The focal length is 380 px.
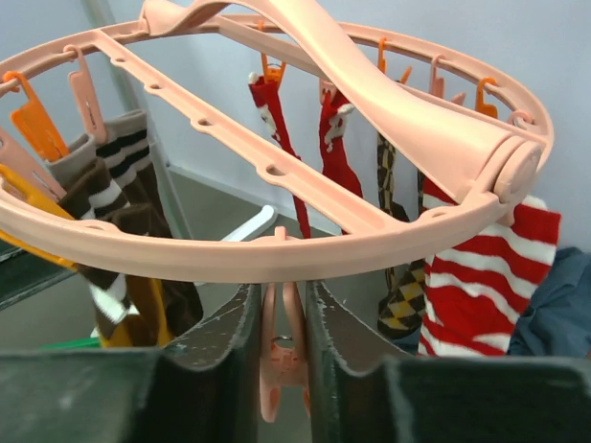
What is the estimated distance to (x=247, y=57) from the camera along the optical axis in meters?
0.600

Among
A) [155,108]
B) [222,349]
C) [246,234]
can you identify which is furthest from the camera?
[155,108]

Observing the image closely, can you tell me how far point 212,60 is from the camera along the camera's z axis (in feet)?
2.132

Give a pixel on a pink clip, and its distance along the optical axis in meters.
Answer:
[281, 373], 0.119 meters

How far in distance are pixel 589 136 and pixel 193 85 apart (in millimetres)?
626

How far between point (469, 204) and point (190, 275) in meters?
0.096

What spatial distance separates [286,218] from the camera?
0.737 meters

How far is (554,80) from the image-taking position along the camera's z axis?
384 millimetres

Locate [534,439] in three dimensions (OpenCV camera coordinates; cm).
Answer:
(1.9, 1.7, 2.9)

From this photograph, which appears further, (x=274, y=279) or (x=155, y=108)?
(x=155, y=108)

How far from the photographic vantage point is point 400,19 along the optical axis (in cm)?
43.5

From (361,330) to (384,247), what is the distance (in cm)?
3.4

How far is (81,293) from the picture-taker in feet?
2.101

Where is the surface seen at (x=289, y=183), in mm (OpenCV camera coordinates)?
(-2, -14, 136)

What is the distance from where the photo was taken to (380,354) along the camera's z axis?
0.236 ft

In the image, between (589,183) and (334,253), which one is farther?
(589,183)

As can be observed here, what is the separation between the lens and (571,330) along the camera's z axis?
1.371 ft

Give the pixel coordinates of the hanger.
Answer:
(220, 251)

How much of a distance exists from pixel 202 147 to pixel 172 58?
190 millimetres
